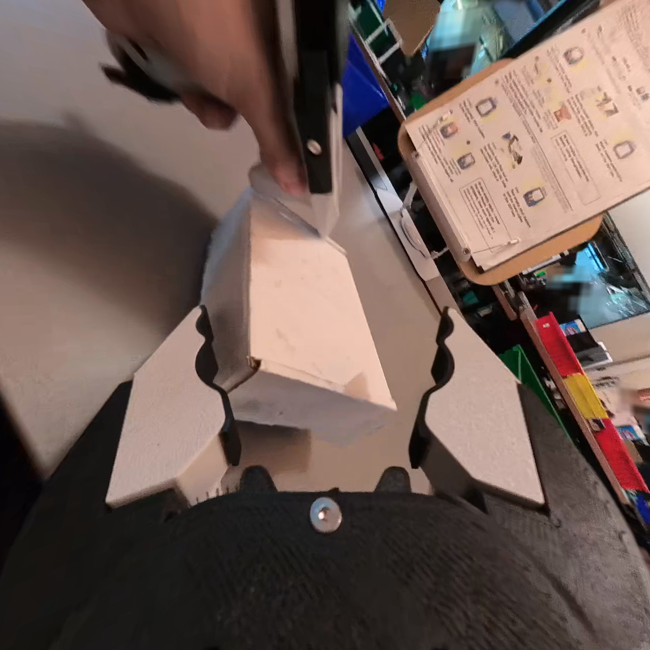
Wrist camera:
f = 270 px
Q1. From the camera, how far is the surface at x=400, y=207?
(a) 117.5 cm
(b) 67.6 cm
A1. (b)

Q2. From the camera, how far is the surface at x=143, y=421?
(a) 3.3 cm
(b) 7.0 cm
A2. (b)

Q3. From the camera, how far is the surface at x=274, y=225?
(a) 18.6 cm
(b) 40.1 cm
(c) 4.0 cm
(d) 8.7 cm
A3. (a)

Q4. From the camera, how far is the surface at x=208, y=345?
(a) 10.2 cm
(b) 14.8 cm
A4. (a)

